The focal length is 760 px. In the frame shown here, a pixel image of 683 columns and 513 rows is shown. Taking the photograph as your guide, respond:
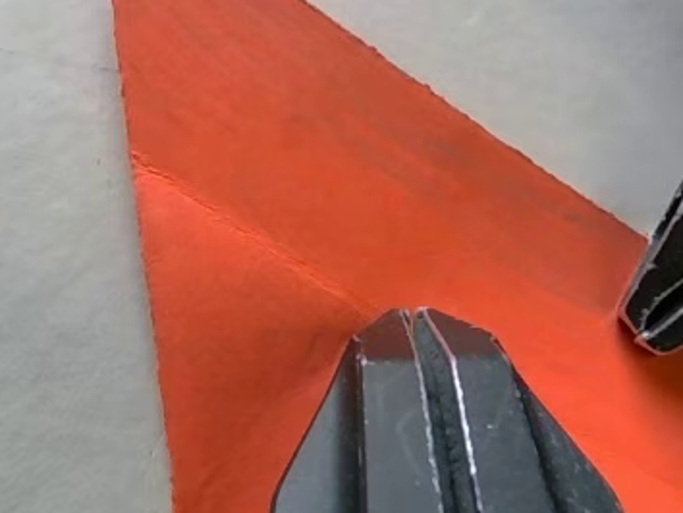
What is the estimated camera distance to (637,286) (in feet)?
0.370

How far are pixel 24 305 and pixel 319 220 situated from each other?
41mm

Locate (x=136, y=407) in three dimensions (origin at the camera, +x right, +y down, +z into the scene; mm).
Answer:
(-26, 19, 94)

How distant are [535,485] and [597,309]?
5.7 centimetres

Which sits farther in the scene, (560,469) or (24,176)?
(24,176)

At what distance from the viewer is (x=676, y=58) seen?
0.472 feet

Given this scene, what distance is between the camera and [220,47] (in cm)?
11.9

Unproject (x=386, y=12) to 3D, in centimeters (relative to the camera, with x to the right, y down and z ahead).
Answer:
(0.8, -4.3, 13.6)

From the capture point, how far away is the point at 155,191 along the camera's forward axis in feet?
0.350

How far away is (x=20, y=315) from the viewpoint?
0.098 meters

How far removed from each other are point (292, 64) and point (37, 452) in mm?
67

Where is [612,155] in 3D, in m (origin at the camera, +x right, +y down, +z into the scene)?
(0.046, -0.017, 0.130)

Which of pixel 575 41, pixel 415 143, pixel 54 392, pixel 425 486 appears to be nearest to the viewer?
pixel 425 486

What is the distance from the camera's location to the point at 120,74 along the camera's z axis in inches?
4.60

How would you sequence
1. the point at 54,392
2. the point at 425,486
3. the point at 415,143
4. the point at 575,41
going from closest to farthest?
1. the point at 425,486
2. the point at 54,392
3. the point at 415,143
4. the point at 575,41

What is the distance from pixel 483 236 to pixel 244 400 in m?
0.044

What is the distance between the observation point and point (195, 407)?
0.093m

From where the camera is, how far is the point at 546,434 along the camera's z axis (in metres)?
0.068

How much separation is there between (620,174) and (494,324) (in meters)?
0.041

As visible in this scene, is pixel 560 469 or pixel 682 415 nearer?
pixel 560 469

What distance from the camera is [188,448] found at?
3.64 inches

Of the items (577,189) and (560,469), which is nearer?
(560,469)

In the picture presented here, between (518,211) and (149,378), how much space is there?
0.199 feet
